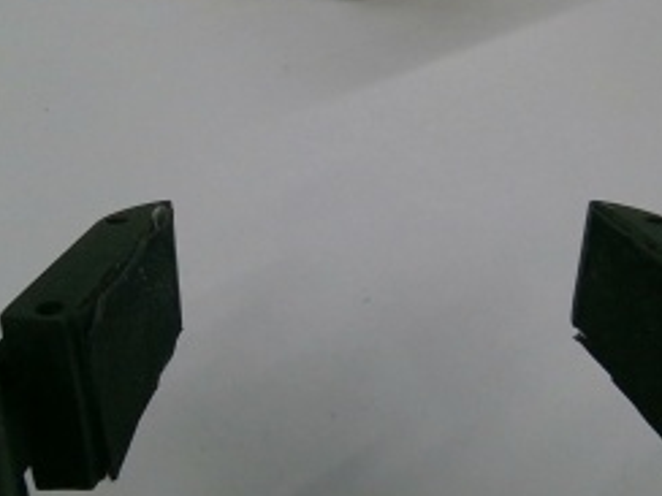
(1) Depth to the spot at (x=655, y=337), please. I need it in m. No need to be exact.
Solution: 0.08 m
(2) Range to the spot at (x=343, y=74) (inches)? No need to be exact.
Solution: 9 in
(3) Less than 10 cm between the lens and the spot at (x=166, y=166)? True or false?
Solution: false
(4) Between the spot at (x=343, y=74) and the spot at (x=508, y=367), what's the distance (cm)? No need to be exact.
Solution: 13 cm
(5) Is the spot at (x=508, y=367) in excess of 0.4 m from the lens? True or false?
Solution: false
